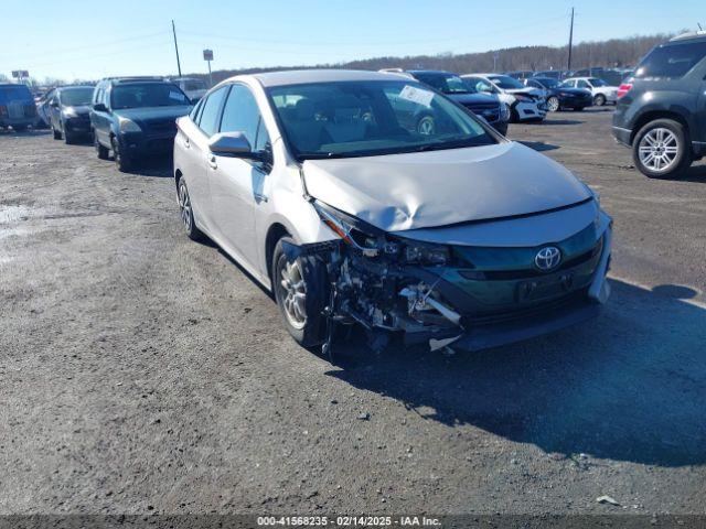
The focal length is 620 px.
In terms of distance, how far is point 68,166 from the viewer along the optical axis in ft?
45.5

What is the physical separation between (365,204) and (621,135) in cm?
770

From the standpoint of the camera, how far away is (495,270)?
338 cm

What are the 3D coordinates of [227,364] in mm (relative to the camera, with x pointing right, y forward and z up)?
(-834, 4105, -665)

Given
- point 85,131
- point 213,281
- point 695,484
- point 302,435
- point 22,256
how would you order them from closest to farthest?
point 695,484
point 302,435
point 213,281
point 22,256
point 85,131

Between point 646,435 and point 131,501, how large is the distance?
2.54 m

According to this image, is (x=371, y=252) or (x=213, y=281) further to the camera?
(x=213, y=281)

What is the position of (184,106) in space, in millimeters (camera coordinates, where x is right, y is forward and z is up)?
(-3611, 13227, 3397)

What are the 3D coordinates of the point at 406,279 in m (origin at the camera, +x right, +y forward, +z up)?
(0.30, 3.42, -0.08)

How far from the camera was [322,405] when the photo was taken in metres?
3.56

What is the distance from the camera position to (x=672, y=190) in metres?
8.59

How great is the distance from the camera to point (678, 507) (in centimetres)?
265

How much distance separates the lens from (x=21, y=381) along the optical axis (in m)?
3.98

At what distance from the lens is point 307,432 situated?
10.8ft

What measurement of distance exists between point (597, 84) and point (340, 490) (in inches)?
1367

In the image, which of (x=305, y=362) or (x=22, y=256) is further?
(x=22, y=256)

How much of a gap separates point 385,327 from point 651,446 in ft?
4.86

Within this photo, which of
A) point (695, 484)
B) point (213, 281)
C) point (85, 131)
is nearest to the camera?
point (695, 484)

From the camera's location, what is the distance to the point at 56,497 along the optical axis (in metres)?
2.88

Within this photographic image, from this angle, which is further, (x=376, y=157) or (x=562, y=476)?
(x=376, y=157)

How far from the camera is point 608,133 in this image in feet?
57.0

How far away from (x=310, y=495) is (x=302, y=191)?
1.86 metres

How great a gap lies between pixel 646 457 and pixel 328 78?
3701mm
